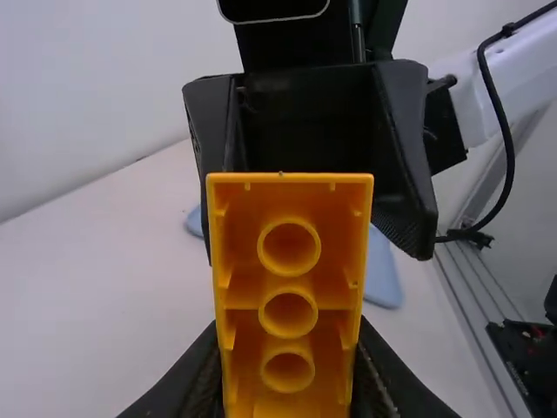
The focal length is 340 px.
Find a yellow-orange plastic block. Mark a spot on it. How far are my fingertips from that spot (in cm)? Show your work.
Where the fingertips would meet: at (287, 335), depth ≈ 9.5 cm
Yellow-orange plastic block: at (289, 231), depth ≈ 7.7 cm
Ahead = object depth − fingertip depth = 7.7 − 9.5 = -1.8 cm
Right of the fingertips ≈ 0.0 cm
Down from the fingertips ≈ -3.0 cm
Distance = √(ahead² + right² + down²) = √((-1.8)² + 0.0² + (-3.0)²) = 3.5 cm
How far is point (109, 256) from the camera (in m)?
0.44
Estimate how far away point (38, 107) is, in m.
0.44
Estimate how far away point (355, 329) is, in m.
0.08
